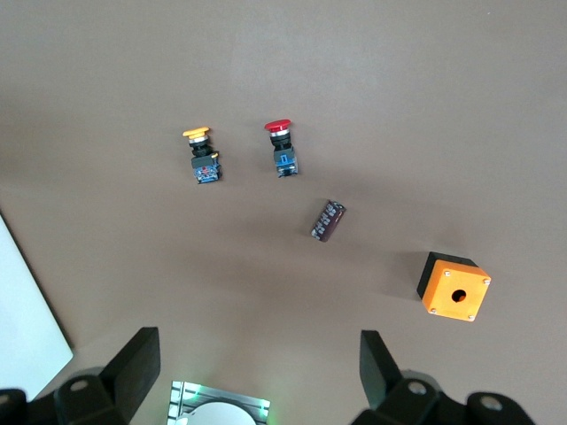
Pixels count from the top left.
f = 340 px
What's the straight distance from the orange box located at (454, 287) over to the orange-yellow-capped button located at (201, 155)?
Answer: approximately 421 millimetres
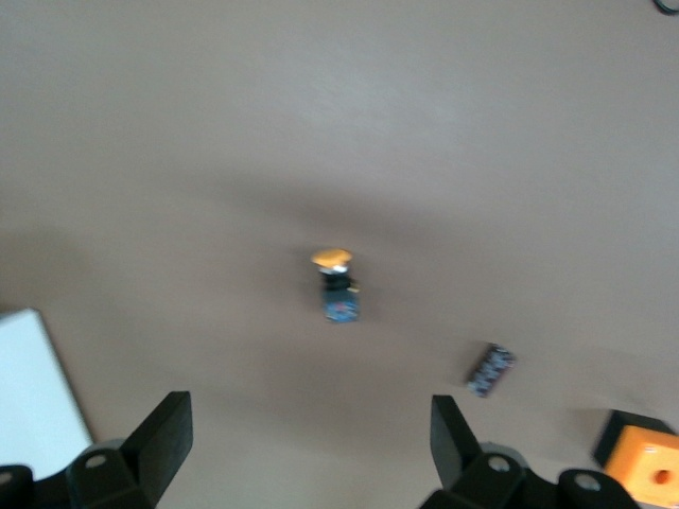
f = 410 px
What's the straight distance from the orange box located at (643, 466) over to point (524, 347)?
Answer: approximately 180 millimetres
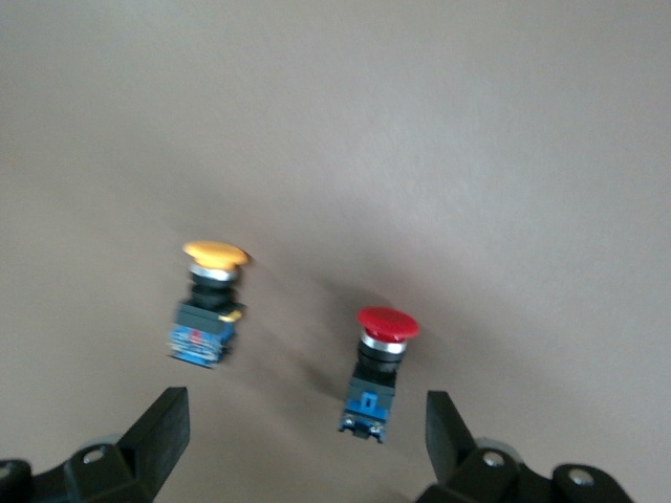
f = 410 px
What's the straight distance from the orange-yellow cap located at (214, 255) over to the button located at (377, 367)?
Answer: approximately 126 millimetres
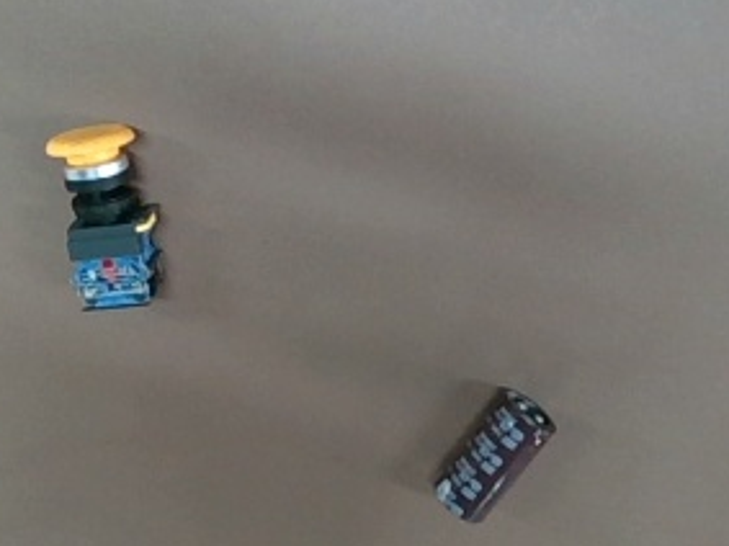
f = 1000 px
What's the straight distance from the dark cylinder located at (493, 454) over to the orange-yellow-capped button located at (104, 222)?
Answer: approximately 210 millimetres
